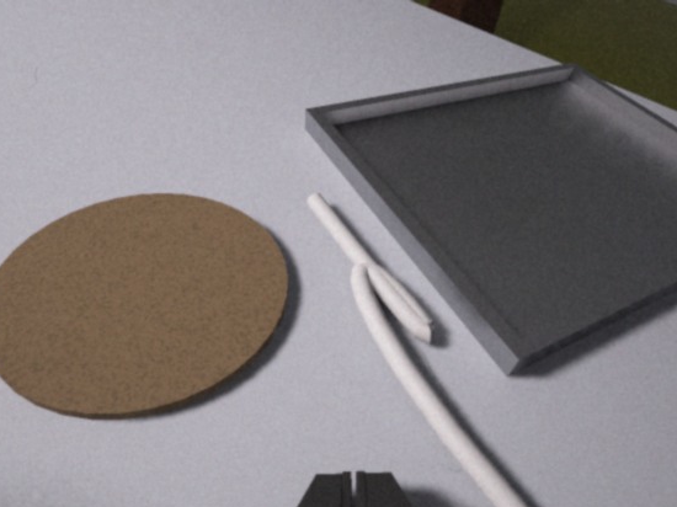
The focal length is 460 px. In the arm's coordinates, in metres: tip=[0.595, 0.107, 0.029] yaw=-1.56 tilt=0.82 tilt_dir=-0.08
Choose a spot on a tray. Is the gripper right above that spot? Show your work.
Tray: pixel (540, 201)
Going straight down, the gripper lands at: (352, 497)
Error right in the picture ≈ 0.084 m
Error up in the picture ≈ 0.124 m
Picture right, in the arm's axes = (cos(yaw), sin(yaw)) = (cos(-1.56), sin(-1.56)) = (0.011, -1.000)
Picture up, in the arm's axes = (-sin(yaw), cos(yaw)) = (1.000, 0.011)
Move = error right × picture right + error up × picture up = 0.084 × (0.011, -1.000) + 0.124 × (1.000, 0.011) = (0.125, -0.083) m
New position = tip + move = (0.595, 0.107) + (0.125, -0.083) = (0.720, 0.024) m
Distance to move = √(0.125² + (-0.083)²) = 0.150 m
Lined up (within 0.02 m)? 0.150 ≥ 0.02, so no
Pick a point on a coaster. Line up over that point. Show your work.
Coaster: pixel (133, 305)
Going straight down, the gripper lands at: (352, 497)
Error right in the picture ≈ -0.068 m
Error up in the picture ≈ 0.055 m
Picture right, in the arm's axes = (cos(yaw), sin(yaw)) = (cos(-1.56), sin(-1.56)) = (0.011, -1.000)
Picture up, in the arm's axes = (-sin(yaw), cos(yaw)) = (1.000, 0.011)
Move = error right × picture right + error up × picture up = -0.068 × (0.011, -1.000) + 0.055 × (1.000, 0.011) = (0.054, 0.069) m
New position = tip + move = (0.595, 0.107) + (0.054, 0.069) = (0.649, 0.176) m
Distance to move = √(0.054² + 0.069²) = 0.088 m
Lined up before the move (within 0.02 m)? 0.088 ≥ 0.02, so no
